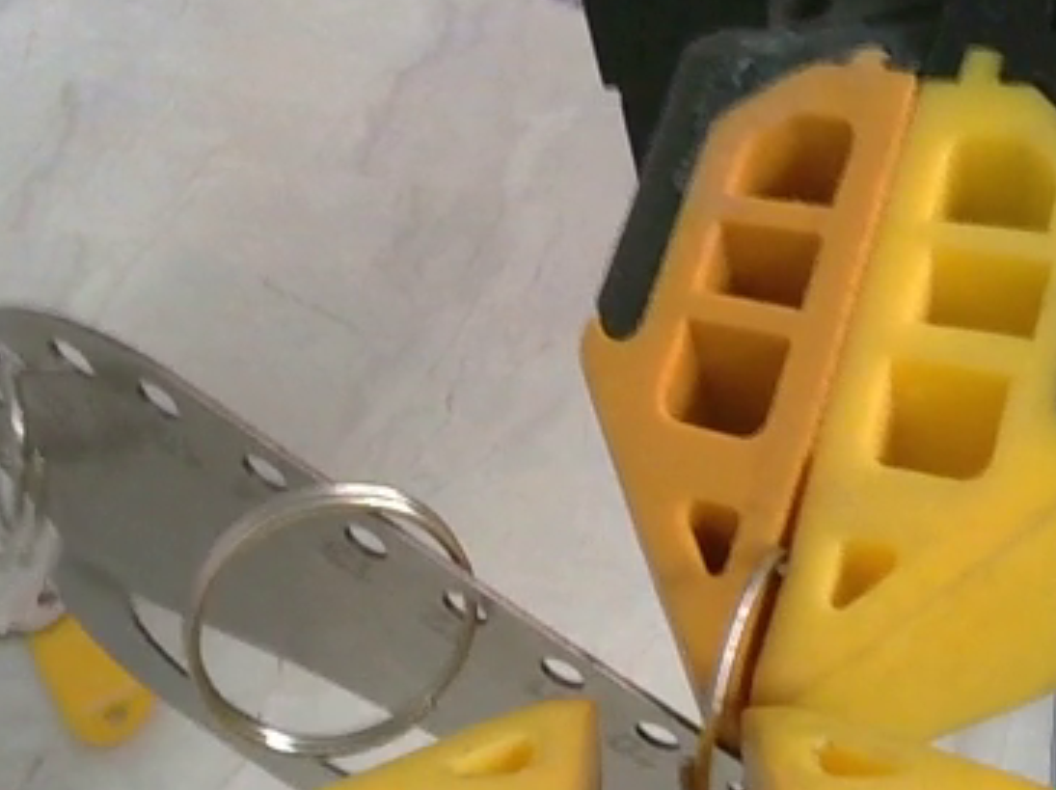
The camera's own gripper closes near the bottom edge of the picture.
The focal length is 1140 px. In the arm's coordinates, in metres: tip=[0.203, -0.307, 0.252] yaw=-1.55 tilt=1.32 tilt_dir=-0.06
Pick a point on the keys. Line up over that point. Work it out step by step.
Keys: at (91, 687)
Spot straight below the gripper: (676, 763)
Offset right in the picture: about -0.094 m
Offset up in the picture: about 0.122 m
Picture right, in the arm's axes = (cos(yaw), sin(yaw)) = (cos(-1.55), sin(-1.55)) = (0.021, -1.000)
Picture up, in the arm's axes = (-sin(yaw), cos(yaw)) = (1.000, 0.021)
Move = offset right * picture right + offset up * picture up = -0.094 * (0.021, -1.000) + 0.122 * (1.000, 0.021) = (0.120, 0.097) m
Goal = tip + move = (0.203, -0.307) + (0.120, 0.097) = (0.323, -0.210) m
Distance to move = sqrt(0.120^2 + 0.097^2) = 0.154 m
Lined up to begin with (within 0.02 m)? 0.154 >= 0.02, so no
